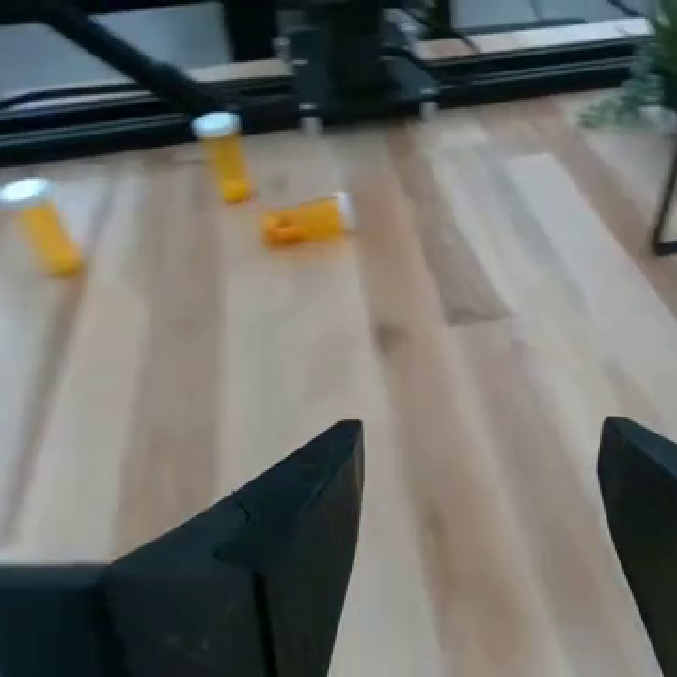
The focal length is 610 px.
Tracing a straight line with your finger from the white cap near (x=25, y=190) toward the small orange medicine bottle near (x=217, y=128), do you move right or left?
A. right
B. left
A
If a robot asked for the item further left, in the camera's view, chose wrongly, which did it take, the small orange medicine bottle near (x=217, y=128) or the white cap near (x=25, y=190)?
A. the small orange medicine bottle
B. the white cap
A
